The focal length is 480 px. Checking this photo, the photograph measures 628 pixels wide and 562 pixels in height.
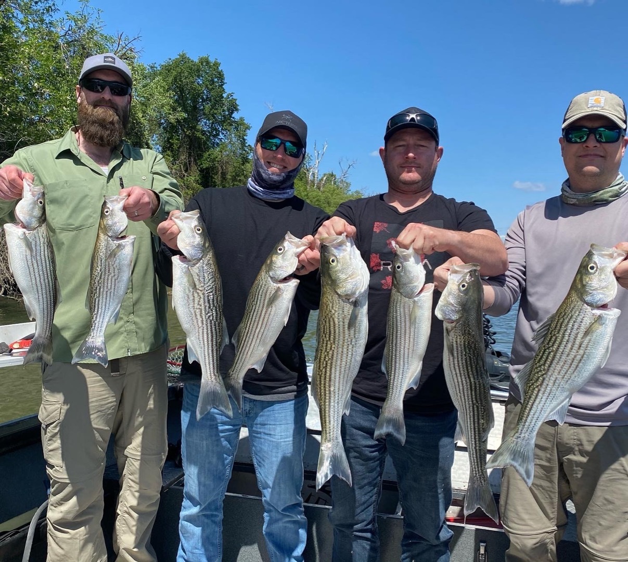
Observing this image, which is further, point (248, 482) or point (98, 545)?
point (248, 482)

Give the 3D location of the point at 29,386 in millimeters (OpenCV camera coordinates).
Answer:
(-7710, 2854, 13023)

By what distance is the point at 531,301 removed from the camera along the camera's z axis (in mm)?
3344

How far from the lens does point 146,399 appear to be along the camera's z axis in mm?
3875

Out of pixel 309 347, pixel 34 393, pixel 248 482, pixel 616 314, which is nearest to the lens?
pixel 616 314

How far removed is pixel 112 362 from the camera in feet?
12.2

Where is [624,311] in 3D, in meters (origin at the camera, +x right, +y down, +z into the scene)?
(2.00, 0.20, 3.10)

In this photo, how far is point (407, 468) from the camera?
3389 millimetres

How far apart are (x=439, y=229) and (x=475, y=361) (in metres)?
0.84

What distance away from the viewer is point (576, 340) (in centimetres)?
274

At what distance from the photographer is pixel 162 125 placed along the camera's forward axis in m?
44.9

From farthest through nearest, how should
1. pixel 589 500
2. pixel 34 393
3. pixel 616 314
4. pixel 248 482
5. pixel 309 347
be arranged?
1. pixel 309 347
2. pixel 34 393
3. pixel 248 482
4. pixel 589 500
5. pixel 616 314

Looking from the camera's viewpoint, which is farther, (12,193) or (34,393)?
(34,393)

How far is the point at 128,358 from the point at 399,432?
2175 mm

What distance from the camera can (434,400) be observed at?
335 centimetres

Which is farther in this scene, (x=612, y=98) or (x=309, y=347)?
(x=309, y=347)

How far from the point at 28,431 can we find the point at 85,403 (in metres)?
1.61

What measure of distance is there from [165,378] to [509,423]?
2713 millimetres

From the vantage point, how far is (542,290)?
3.30 metres

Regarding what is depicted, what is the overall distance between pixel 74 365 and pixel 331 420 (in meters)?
2.00

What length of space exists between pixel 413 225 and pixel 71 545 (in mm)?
3323

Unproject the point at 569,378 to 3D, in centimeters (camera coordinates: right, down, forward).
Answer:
(147, 56, 276)

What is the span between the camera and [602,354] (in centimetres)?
269
